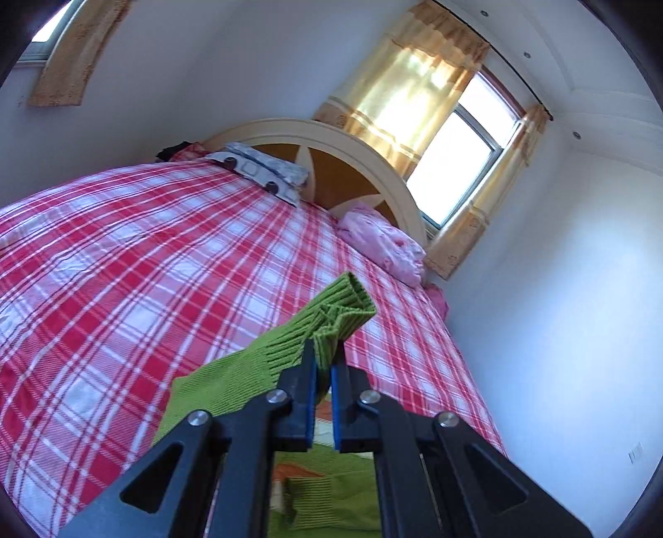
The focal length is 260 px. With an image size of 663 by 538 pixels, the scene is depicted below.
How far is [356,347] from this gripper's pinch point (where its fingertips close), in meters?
0.465

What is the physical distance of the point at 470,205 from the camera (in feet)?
5.230

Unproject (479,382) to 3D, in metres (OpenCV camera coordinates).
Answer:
(1.203, 0.773, 1.591)

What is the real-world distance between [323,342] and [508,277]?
233.9 cm

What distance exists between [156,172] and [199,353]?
72.4cm

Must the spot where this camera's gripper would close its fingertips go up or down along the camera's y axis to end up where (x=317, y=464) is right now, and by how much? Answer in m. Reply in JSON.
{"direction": "down", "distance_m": 0.211}

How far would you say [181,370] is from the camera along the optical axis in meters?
0.276

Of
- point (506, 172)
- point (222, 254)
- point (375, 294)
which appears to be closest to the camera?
point (222, 254)

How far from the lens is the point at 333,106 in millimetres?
1350

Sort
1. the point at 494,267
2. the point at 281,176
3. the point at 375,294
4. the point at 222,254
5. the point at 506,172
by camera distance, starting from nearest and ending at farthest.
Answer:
the point at 222,254
the point at 375,294
the point at 281,176
the point at 506,172
the point at 494,267

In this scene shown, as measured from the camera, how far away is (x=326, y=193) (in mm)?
1607

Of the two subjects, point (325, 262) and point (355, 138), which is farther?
point (355, 138)

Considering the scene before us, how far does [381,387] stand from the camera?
1.606ft

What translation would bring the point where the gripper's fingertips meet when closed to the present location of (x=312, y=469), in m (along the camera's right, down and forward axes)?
(-0.015, 0.212, 0.138)

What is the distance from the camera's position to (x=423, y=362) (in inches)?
27.79

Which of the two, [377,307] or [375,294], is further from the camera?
[375,294]

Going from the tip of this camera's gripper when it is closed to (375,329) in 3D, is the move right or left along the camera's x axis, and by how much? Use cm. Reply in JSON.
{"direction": "right", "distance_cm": 14.5}

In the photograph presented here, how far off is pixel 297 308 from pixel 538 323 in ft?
5.913

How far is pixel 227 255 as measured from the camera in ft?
1.846

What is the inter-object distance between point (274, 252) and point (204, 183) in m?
0.436

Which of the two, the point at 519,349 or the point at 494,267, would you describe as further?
the point at 494,267

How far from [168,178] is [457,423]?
937 mm

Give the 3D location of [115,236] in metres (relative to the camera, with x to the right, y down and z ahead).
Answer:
(-0.402, -0.091, 0.360)

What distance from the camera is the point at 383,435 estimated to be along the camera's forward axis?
0.059 meters

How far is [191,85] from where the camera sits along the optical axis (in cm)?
122.3

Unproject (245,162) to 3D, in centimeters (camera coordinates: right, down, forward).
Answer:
(-41.9, -65.0, 120.5)

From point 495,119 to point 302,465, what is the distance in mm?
2411
